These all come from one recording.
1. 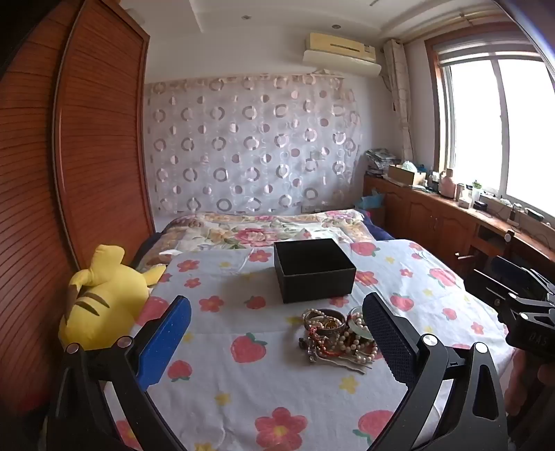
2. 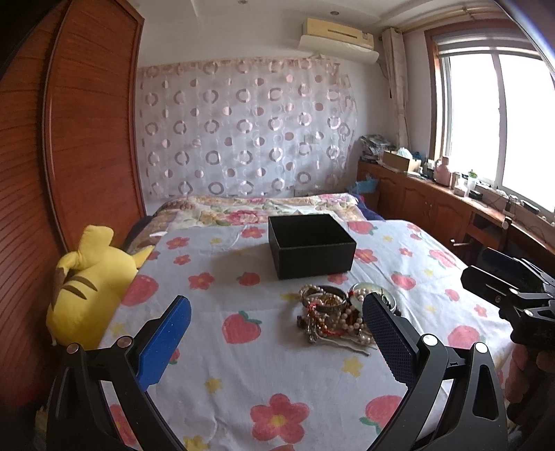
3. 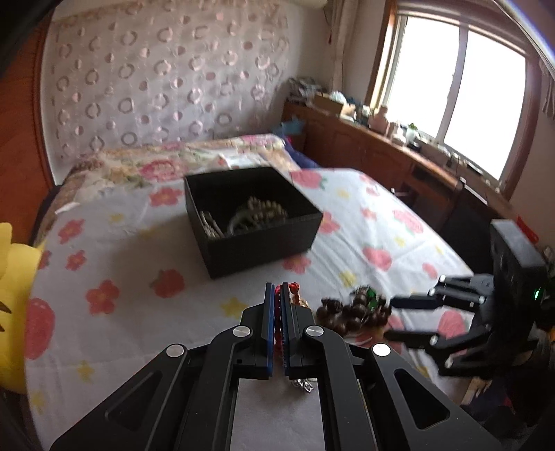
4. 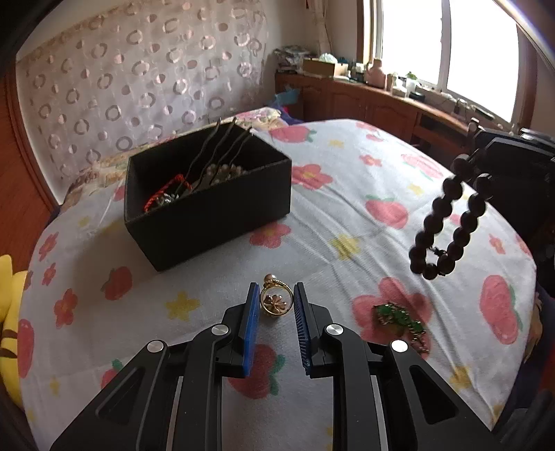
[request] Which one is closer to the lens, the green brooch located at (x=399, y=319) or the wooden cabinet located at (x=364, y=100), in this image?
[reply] green brooch
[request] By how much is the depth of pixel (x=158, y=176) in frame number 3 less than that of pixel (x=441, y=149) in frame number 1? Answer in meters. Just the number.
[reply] 0.632
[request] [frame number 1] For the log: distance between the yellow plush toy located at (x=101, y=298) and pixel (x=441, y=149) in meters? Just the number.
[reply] 2.537
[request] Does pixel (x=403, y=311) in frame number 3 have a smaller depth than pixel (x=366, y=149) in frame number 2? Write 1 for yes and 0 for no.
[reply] 1
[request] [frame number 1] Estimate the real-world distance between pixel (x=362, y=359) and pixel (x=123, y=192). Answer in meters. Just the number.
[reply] 1.191
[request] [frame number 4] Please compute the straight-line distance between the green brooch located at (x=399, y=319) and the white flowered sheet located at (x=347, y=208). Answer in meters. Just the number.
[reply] 0.116
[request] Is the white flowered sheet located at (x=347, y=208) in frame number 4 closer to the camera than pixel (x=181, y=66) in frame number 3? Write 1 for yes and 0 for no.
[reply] 1
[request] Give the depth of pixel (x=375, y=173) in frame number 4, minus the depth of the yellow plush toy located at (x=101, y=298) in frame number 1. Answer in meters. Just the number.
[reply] -0.196
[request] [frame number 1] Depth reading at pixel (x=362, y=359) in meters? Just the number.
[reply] 0.229
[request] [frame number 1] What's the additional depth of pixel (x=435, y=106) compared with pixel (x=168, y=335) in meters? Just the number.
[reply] 1.273
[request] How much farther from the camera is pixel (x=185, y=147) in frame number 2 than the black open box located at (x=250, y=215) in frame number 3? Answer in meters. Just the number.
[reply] 1.600
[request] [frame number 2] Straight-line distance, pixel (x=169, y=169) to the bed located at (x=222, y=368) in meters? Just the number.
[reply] 2.184
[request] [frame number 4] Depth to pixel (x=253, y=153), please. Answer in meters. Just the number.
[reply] 0.199
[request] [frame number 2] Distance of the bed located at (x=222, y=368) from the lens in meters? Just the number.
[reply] 0.192
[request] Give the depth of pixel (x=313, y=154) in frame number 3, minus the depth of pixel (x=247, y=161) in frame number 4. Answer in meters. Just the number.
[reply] 1.641
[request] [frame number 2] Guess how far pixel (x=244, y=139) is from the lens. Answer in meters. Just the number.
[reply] 1.942
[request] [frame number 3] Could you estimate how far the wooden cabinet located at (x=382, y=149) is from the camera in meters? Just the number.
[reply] 1.266
